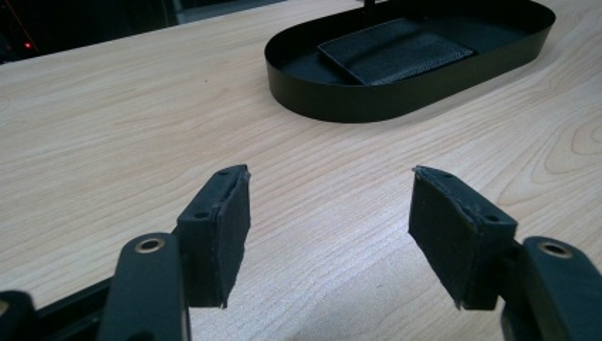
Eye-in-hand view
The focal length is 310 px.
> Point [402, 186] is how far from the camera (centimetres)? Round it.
18 cm.
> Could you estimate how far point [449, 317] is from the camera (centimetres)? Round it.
13 cm.
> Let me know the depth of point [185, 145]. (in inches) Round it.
9 in.
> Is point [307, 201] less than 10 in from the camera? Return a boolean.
True
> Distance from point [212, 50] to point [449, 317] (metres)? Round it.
0.35 m.
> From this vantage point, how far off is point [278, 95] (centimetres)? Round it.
26 cm.
